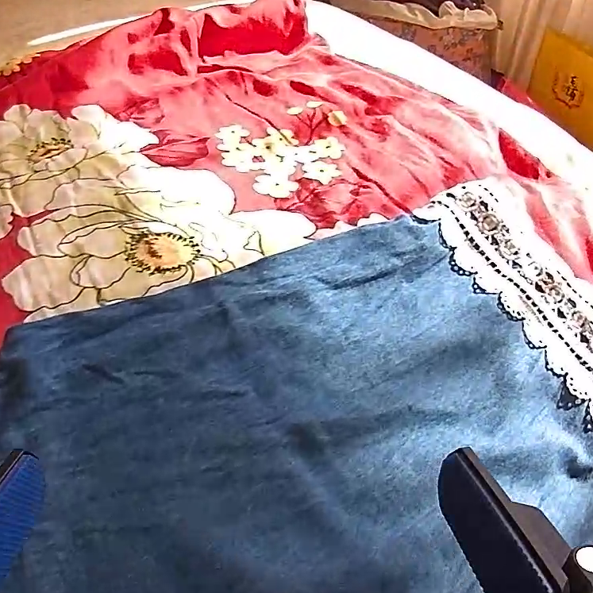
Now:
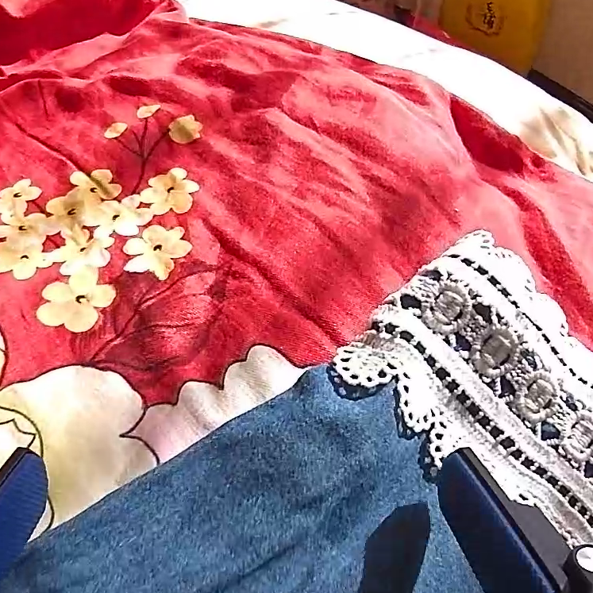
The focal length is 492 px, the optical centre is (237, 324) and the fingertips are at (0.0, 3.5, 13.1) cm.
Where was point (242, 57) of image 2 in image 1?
[372, 84]
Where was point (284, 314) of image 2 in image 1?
[388, 204]
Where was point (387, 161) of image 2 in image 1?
[451, 151]
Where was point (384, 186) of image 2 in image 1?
[447, 162]
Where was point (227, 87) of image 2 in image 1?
[362, 100]
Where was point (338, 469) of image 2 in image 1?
[411, 244]
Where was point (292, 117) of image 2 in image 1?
[400, 122]
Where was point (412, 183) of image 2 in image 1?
[462, 163]
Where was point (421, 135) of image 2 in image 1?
[473, 142]
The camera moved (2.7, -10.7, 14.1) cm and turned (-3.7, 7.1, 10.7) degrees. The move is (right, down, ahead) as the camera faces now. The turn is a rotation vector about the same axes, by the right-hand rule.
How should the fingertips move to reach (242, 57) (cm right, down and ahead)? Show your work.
In image 1: (372, 84)
Lens distortion: too large to triangulate
Depth by eye ≈ 25.2 cm
Right of the camera ≈ 0.3 cm
Down from the camera ≈ -15.3 cm
Offset = (right, down, depth) − fingertips = (0.3, -15.3, 25.2) − (0.0, 3.5, 13.1) = (0.3, -18.8, 12.1) cm
Is that point where the fingertips would close? no
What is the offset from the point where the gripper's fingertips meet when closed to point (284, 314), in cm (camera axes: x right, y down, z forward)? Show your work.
In image 1: (388, 204)
Lens distortion: too large to triangulate
Depth by eye ≈ 16.1 cm
Right of the camera = (x − centre x) × depth ÷ focal length = (284 − 237) × 16.1 ÷ 492 = 1.5 cm
Down from the camera = (y − centre y) × depth ÷ focal length = (314 − 324) × 16.1 ÷ 492 = -0.3 cm
Offset = (right, down, depth) − fingertips = (1.5, -0.3, 16.1) − (0.0, 3.5, 13.1) = (1.5, -3.8, 3.0) cm
Is that point where the fingertips would close? no
